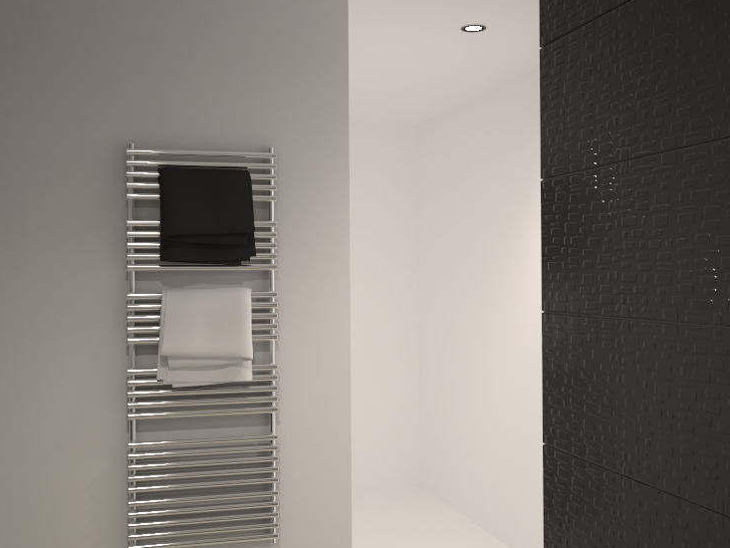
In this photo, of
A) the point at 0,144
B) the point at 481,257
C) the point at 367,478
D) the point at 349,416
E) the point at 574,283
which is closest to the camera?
the point at 574,283

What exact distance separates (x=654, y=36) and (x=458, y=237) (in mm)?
4015

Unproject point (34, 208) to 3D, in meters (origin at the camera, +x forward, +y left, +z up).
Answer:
(2.70, 1.02, 0.20)

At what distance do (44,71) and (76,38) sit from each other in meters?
0.14

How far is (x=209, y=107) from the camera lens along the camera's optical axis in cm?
285

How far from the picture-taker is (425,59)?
4295 mm

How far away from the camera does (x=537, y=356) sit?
14.7 ft

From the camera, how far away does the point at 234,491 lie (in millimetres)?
2866

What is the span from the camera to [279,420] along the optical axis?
2.91 m

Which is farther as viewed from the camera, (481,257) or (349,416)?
(481,257)

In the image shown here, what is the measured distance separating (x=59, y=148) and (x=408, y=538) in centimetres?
317

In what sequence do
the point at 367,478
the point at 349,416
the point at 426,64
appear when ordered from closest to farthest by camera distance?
the point at 349,416 → the point at 426,64 → the point at 367,478

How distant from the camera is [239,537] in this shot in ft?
9.28

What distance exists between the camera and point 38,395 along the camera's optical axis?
270 centimetres

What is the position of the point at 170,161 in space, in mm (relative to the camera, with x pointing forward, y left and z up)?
(2770, 611, 353)

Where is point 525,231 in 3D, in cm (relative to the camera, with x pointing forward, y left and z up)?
(460, -83, 22)

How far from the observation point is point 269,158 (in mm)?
2875

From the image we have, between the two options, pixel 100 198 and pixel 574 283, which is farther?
pixel 100 198

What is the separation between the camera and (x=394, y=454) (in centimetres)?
617

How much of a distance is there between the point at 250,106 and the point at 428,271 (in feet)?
10.7

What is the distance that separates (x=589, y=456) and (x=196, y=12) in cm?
191

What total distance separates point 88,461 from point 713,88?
2.16 m

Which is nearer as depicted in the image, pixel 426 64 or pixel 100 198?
pixel 100 198
